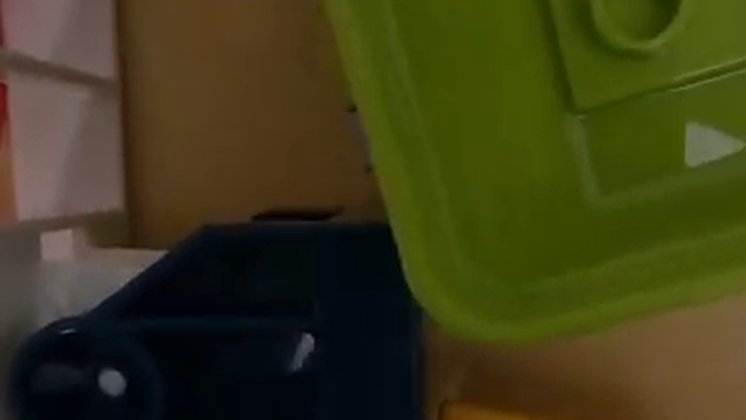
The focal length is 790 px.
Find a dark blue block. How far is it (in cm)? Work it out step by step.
Location: (240, 388)
Edge pixels: (9, 387), (420, 387)
Span in pixels = 420 - 9 = 411 px
Actual span ≈ 3.7 cm
Distance = focal length * actual span / span in pixels = 790 * 3.7 / 411 = 7.1 cm
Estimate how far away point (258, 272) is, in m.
0.074
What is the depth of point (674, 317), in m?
0.101
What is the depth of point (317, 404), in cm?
7.5
